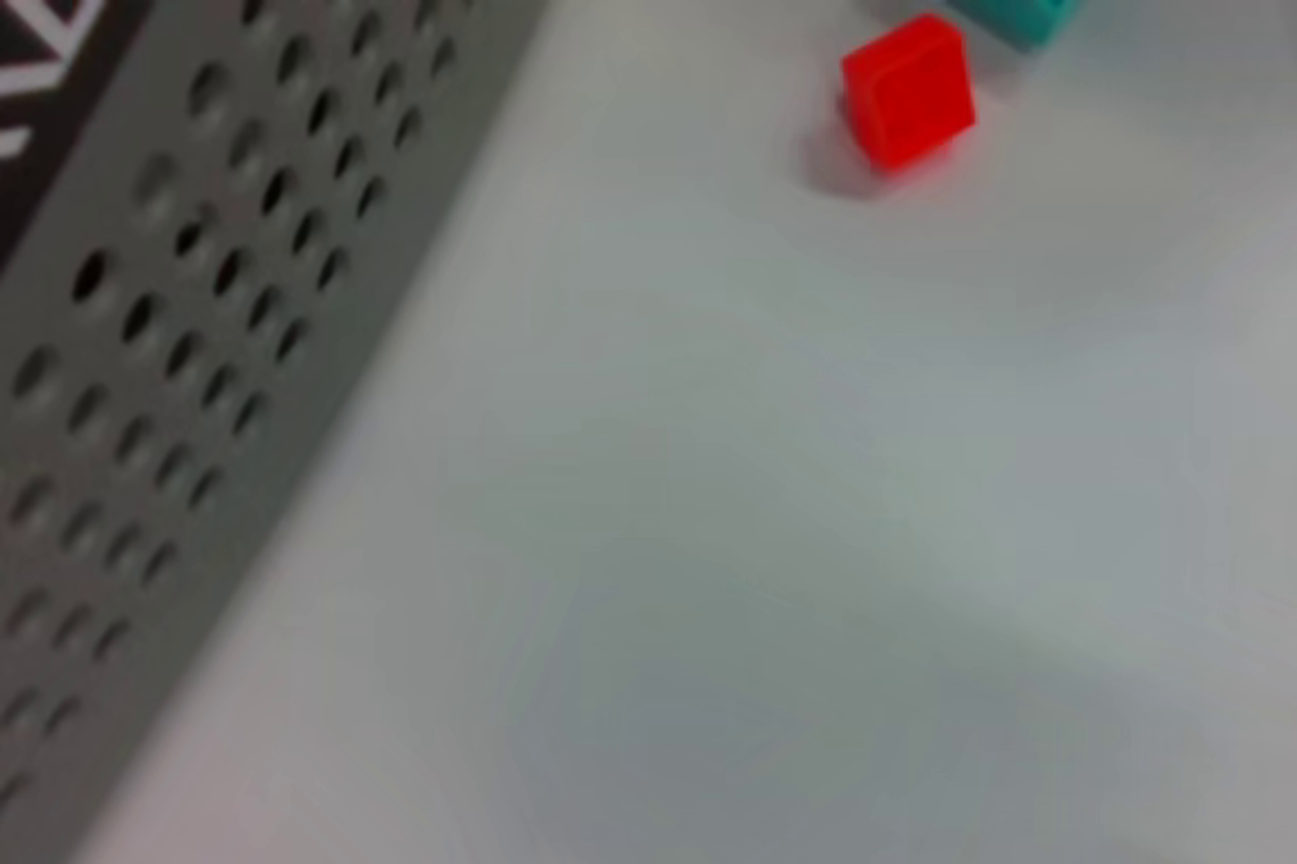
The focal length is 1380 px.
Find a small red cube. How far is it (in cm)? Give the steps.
Pixel: (910, 91)
Edge pixels: (851, 124), (966, 61)
Size in pixels = sqrt((966 - 851)**2 + (124 - 61)**2) = 131 px
Real size ~ 1.9 cm
Depth = focal length * real size / size in pixels = 1380 * 1.9 / 131 = 20.0 cm
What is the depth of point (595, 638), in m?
0.201
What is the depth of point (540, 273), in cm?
21.1
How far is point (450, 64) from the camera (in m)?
0.179
